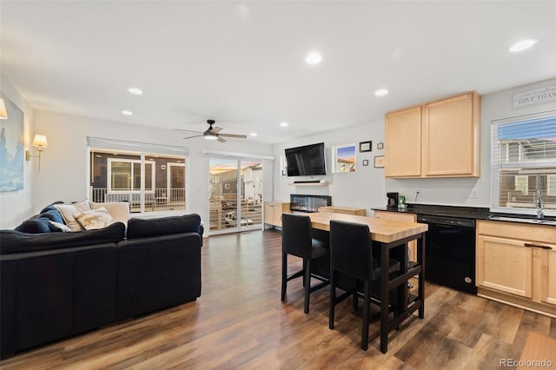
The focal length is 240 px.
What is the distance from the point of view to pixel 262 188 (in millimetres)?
7191

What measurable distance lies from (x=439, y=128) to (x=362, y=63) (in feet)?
5.85

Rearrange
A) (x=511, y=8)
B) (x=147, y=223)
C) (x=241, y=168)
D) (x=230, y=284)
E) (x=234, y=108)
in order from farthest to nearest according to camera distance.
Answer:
1. (x=241, y=168)
2. (x=234, y=108)
3. (x=230, y=284)
4. (x=147, y=223)
5. (x=511, y=8)

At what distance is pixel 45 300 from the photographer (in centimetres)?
190

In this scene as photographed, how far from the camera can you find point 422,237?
7.48ft

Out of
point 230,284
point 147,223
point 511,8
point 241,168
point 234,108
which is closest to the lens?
point 511,8

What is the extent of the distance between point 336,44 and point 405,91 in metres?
1.56

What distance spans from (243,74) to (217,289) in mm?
2630

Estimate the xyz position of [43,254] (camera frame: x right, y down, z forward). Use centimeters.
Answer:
(-187, 55, 189)

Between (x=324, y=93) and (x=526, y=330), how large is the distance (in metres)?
3.27

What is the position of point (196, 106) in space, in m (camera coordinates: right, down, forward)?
(-1.30, -1.26, 3.82)

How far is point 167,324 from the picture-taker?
225 cm

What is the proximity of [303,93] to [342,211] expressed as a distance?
253cm

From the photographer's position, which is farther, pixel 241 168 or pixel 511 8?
pixel 241 168

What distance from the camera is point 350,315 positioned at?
2422mm

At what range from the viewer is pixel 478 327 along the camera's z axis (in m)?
2.22

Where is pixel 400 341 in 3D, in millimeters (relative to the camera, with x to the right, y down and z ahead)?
(1043, 1330, 2020)

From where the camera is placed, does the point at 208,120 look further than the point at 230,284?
Yes

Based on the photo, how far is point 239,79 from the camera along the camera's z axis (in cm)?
287

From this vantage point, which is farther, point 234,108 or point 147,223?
point 234,108

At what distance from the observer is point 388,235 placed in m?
1.84

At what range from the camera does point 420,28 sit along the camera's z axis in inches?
74.5

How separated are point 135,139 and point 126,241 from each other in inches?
139
